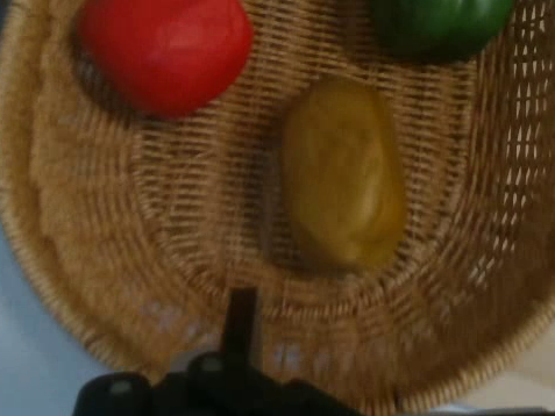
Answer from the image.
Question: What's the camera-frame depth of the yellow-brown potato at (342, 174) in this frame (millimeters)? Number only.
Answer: 298

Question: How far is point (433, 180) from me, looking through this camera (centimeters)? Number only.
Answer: 35.5

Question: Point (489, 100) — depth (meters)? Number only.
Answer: 0.364

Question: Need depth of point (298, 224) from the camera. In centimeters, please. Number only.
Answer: 30.3

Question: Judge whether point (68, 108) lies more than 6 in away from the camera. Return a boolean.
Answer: True

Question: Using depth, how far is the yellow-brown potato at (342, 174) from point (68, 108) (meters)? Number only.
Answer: 0.142

